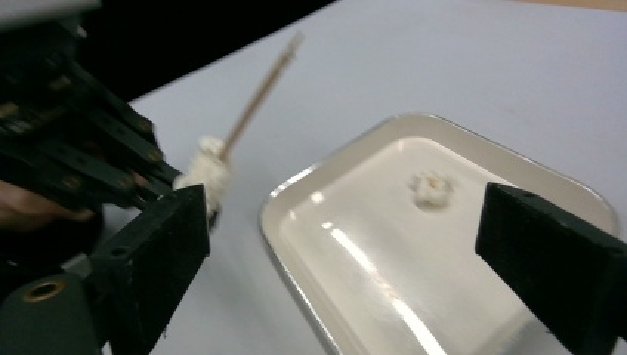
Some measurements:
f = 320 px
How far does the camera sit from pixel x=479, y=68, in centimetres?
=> about 29.2 cm
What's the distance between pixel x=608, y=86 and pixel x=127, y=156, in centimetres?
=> about 32.8 cm
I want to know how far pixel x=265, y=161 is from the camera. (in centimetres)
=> about 28.3 cm
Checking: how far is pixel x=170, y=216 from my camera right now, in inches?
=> about 3.0 in
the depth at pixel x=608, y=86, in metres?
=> about 0.234 m
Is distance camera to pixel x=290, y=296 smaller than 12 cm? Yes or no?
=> no
